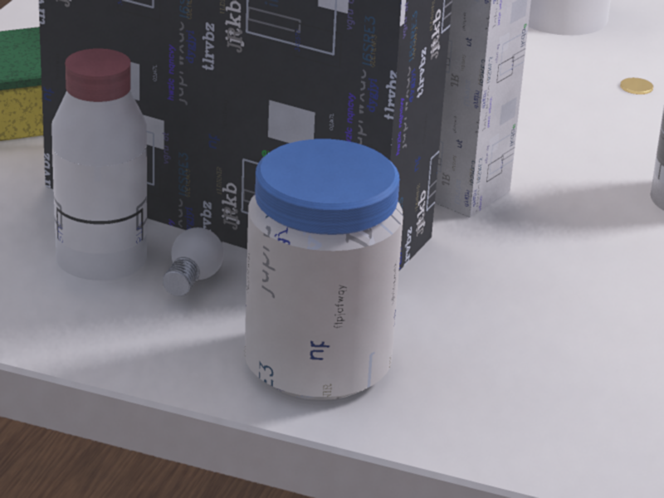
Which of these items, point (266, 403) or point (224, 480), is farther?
point (224, 480)

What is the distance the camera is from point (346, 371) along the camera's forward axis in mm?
812

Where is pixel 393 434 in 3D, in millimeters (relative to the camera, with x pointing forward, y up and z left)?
(805, -80, -26)

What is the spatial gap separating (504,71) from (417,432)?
0.222m

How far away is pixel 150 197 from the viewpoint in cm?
94.5

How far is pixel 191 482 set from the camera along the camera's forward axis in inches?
81.03

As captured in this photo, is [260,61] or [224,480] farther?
[224,480]

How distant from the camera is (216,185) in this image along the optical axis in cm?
92.2

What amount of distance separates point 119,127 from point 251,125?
0.219 ft

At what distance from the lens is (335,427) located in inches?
31.78

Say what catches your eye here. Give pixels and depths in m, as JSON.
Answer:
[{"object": "coin", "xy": [637, 85], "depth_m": 1.110}, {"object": "bulb", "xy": [192, 260], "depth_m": 0.885}]

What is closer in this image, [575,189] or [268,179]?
[268,179]

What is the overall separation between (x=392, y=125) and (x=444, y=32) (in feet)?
0.194

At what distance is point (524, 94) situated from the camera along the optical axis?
3.603ft

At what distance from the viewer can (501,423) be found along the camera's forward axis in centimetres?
81.5

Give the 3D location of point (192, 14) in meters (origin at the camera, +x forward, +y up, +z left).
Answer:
(0.882, 0.110, 0.066)

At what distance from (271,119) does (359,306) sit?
0.431ft

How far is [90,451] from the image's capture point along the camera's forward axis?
2097 millimetres
